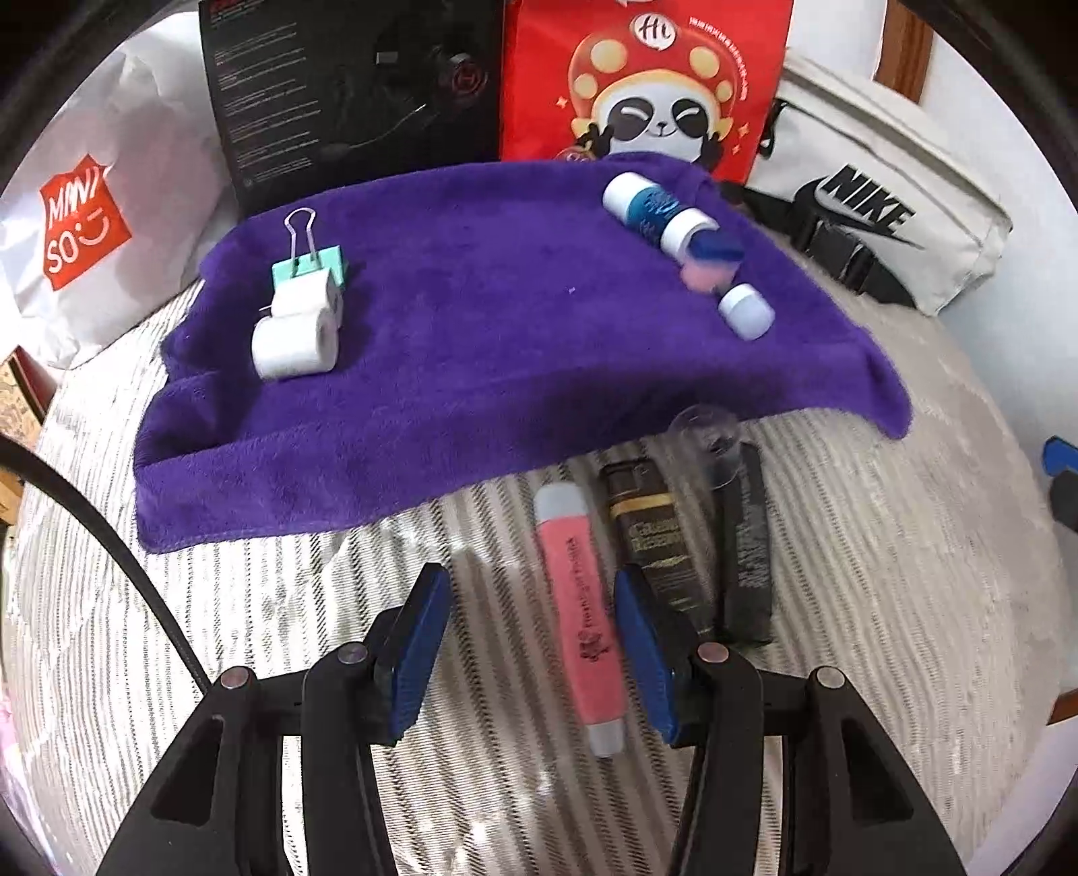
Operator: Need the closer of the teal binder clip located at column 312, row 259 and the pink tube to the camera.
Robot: pink tube
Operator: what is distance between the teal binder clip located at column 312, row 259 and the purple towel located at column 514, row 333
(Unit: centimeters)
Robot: 12
